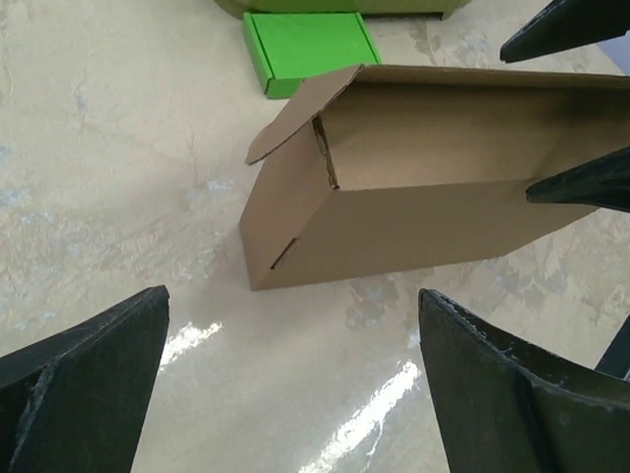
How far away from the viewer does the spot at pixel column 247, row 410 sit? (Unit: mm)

324

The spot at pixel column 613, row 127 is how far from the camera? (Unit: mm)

275

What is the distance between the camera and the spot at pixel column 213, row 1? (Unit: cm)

45.8

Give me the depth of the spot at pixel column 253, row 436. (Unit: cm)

31.9

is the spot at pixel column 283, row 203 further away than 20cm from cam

Yes.

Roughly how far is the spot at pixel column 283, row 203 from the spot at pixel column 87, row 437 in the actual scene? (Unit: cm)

18.4

